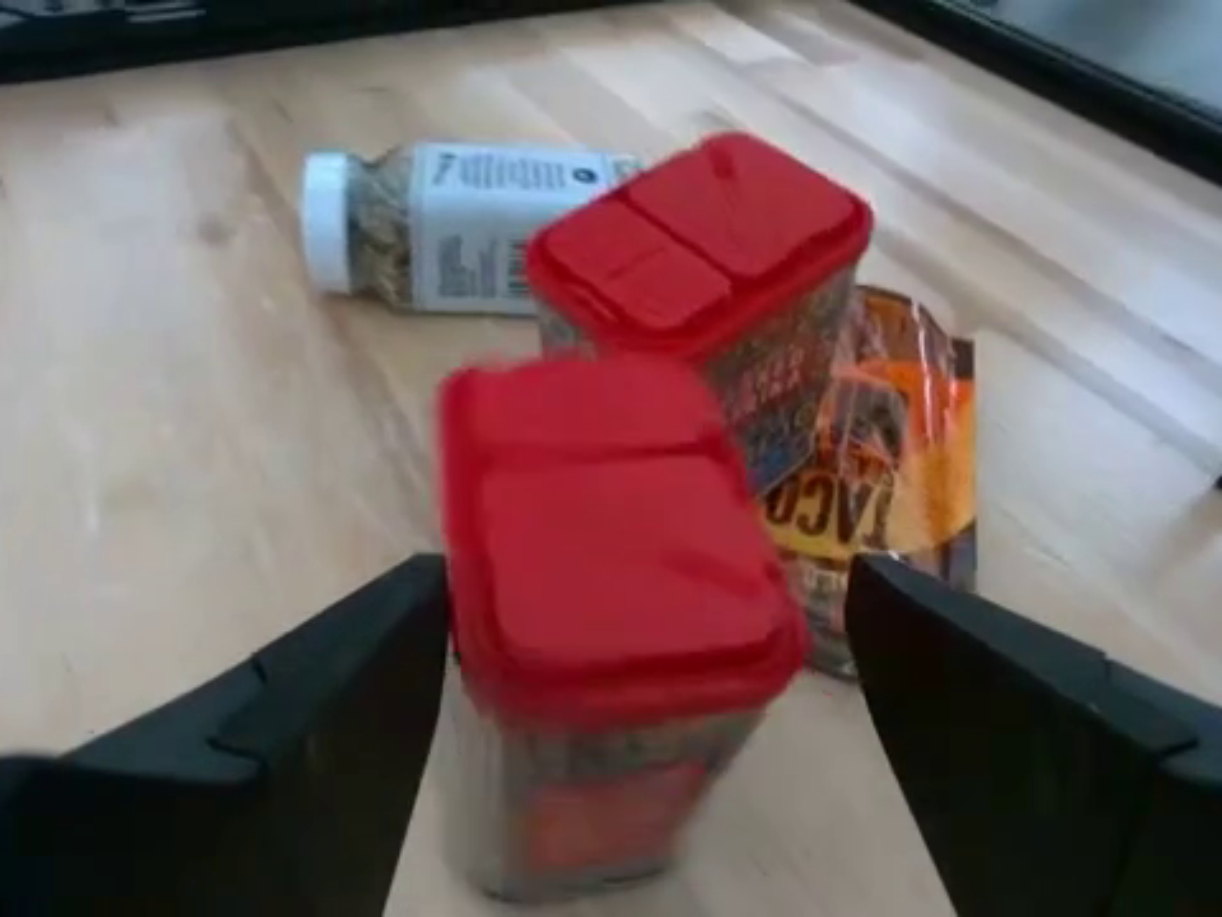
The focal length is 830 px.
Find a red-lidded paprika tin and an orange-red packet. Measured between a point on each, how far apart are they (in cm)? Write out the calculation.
Red-lidded paprika tin: at (630, 638), depth ≈ 10.3 cm
Orange-red packet: at (879, 497), depth ≈ 22.4 cm
Offset across the image ≈ 7.6 cm
Depth offset = 22.4 - 10.3 = 12.1 cm
Total distance = √(offset across the image² + depth offset²) = √(7.6² + 12.1²) = 14.3 cm
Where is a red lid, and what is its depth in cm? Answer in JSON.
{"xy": [670, 263], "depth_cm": 16.3}
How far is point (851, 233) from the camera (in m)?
0.171
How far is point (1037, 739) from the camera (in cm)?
7.3
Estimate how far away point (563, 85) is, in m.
0.414
